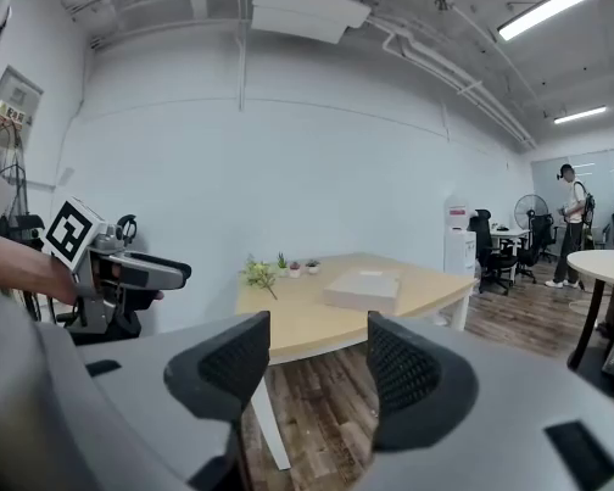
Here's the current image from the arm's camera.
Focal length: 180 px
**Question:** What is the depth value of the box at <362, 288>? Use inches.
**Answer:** 23.4

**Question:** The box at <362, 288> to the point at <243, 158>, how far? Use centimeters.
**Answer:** 125.0

